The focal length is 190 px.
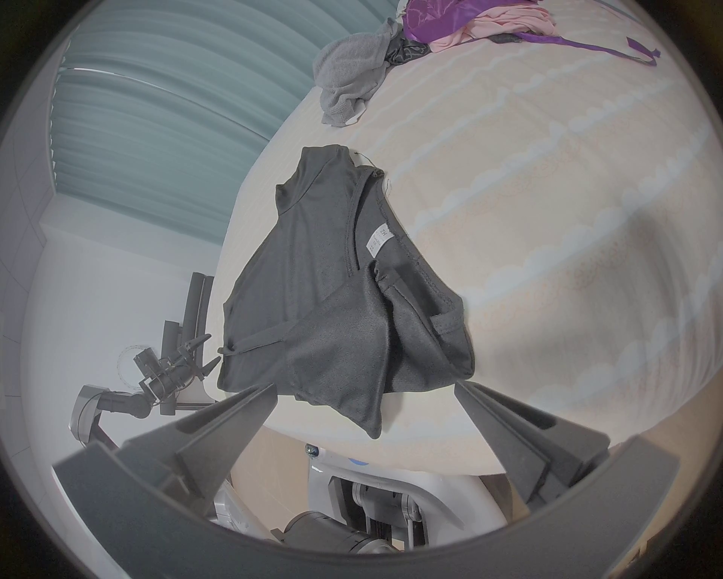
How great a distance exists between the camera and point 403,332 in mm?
130

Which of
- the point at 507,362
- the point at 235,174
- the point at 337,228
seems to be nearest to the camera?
the point at 507,362

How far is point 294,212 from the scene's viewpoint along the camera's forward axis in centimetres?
33.1

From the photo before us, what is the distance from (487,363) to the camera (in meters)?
0.10

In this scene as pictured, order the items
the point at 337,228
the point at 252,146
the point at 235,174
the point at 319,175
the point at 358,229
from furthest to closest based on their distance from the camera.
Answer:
the point at 235,174
the point at 252,146
the point at 319,175
the point at 337,228
the point at 358,229

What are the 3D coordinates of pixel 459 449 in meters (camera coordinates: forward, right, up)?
(0.102, 0.067, -0.110)

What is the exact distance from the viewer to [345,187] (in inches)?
9.34

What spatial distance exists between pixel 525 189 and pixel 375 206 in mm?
140

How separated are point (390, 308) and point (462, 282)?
5.5cm

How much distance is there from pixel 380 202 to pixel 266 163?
0.85 m

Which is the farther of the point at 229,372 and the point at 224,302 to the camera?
the point at 224,302

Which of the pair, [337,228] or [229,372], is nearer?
[337,228]

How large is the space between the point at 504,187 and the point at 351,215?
0.512 ft

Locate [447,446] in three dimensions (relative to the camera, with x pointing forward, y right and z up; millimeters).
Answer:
(108, 61, -110)

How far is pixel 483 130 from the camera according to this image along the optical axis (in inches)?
5.13

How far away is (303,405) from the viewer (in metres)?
0.22

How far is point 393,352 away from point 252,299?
364 millimetres

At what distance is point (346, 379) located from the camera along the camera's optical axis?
0.15 meters

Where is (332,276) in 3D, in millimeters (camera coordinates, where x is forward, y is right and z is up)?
(219, -32, 16)

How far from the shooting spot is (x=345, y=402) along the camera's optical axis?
0.476 feet

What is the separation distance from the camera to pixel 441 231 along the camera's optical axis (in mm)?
146

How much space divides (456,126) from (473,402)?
9.20 inches

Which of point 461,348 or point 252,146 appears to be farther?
point 252,146
